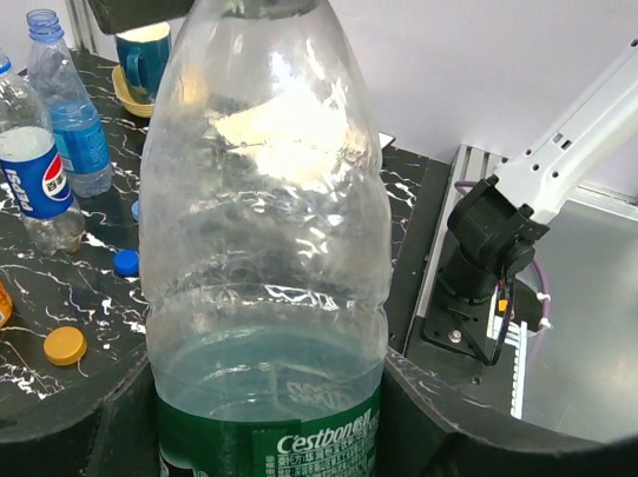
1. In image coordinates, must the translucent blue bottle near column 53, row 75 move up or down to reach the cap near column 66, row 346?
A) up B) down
B
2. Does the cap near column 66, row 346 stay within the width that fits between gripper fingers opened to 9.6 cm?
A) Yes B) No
A
